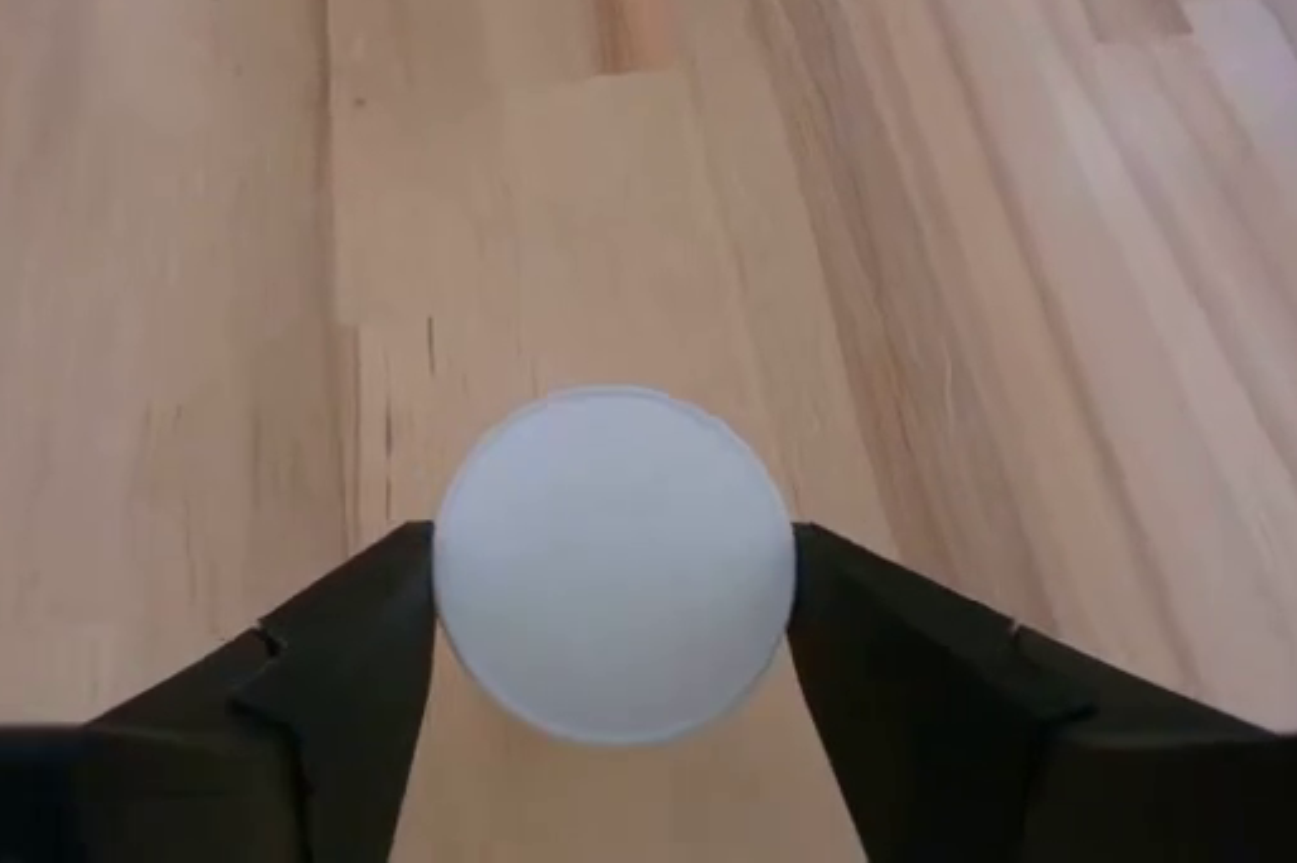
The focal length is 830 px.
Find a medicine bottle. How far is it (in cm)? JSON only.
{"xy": [611, 561], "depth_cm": 10.1}
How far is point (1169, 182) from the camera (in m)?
0.199
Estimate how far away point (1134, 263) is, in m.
0.190
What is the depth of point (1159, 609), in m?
0.160
